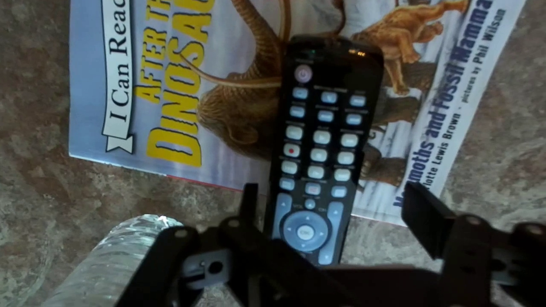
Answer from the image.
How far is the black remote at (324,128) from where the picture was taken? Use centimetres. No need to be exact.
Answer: About 16 cm from the camera.
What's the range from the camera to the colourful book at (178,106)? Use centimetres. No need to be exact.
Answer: I'd estimate 18 cm.
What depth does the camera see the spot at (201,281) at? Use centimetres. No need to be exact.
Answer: The depth is 11 cm.
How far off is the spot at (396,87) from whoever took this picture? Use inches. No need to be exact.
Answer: 7 in from the camera.
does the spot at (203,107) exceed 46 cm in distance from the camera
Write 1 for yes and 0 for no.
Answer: 0
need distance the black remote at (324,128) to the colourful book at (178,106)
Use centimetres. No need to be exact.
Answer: Just about 9 cm.
